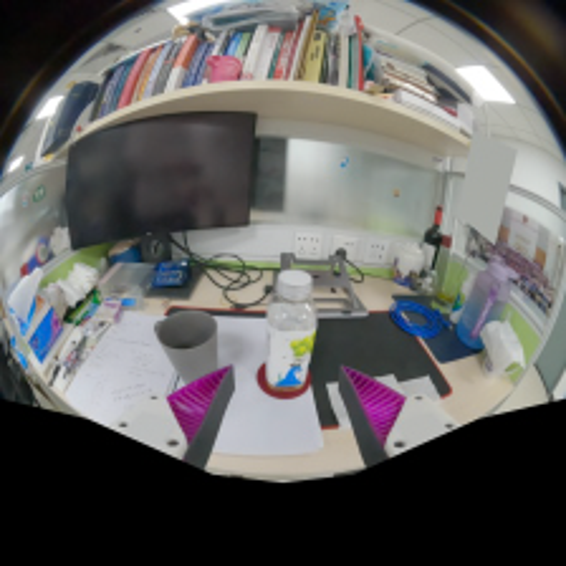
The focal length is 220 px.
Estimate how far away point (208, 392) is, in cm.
10.8
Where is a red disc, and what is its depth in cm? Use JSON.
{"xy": [261, 375], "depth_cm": 33.0}
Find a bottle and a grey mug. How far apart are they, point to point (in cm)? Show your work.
Bottle: at (291, 314), depth ≈ 24.3 cm
Grey mug: at (190, 339), depth ≈ 32.0 cm
Difference in the image plane ≈ 16.6 cm
Depth difference = 32.0 - 24.3 = 7.7 cm
Straight-line distance = sqrt(difference in the image plane^2 + depth difference^2) = sqrt(16.6^2 + 7.7^2) = 18.3 cm
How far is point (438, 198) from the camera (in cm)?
60.9
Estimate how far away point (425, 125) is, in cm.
29.2
